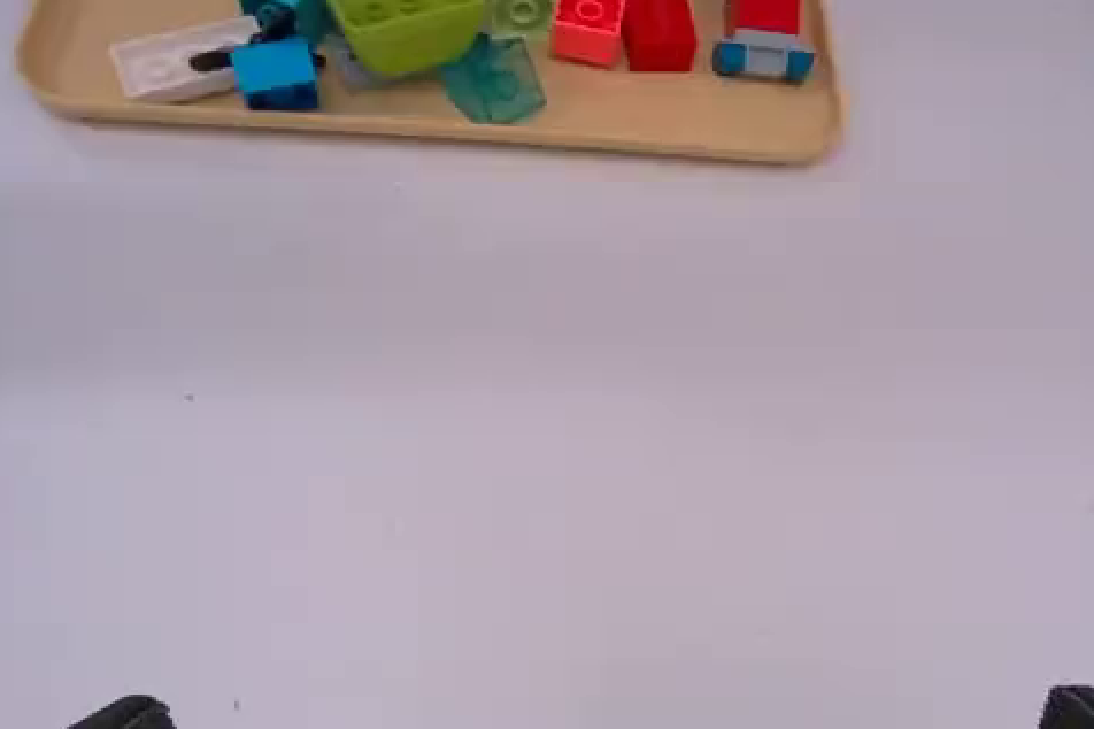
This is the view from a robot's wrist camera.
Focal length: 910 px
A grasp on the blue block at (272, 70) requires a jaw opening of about 1.3 inches.
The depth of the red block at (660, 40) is 17.0 inches.
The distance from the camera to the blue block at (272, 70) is 14.8 inches.
